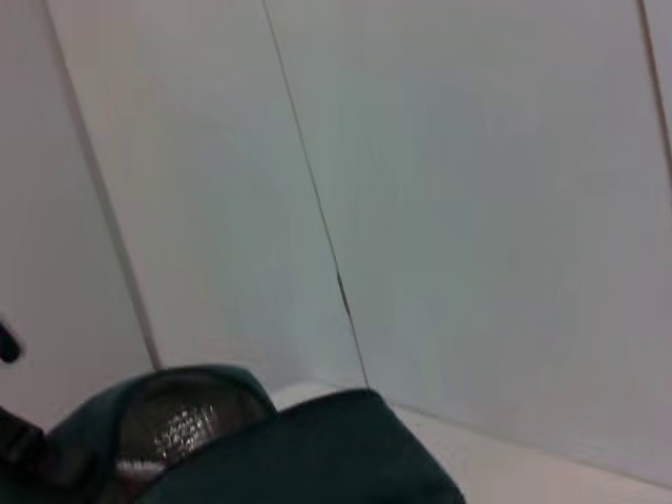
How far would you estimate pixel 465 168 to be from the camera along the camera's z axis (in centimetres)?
49.3

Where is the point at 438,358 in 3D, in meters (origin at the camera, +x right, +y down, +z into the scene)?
(0.089, 0.097, 0.592)

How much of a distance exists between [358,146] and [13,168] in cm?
93.7

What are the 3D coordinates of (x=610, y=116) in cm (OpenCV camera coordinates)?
(16.4, -8.5, 39.3)

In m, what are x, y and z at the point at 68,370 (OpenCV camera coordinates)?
(-0.558, 0.236, 1.306)

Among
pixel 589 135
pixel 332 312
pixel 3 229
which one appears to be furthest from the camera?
pixel 3 229

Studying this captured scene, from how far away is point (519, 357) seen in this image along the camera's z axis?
513 millimetres

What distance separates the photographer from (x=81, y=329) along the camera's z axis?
131.2 centimetres

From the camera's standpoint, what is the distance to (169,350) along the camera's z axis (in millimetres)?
1223

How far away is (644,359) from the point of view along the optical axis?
16.79 inches

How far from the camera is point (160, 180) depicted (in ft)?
3.29

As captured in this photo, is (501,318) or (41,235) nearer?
(501,318)

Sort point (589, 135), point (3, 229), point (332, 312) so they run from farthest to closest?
point (3, 229)
point (332, 312)
point (589, 135)

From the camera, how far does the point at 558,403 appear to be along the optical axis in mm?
497

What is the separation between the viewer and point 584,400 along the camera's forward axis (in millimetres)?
476

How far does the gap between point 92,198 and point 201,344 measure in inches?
17.43

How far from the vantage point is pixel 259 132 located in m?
0.72

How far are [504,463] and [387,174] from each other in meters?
0.27

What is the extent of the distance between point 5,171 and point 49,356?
0.38 m

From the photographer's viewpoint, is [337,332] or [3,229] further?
[3,229]

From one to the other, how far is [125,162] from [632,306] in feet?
2.97

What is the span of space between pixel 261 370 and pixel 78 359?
1.920 ft
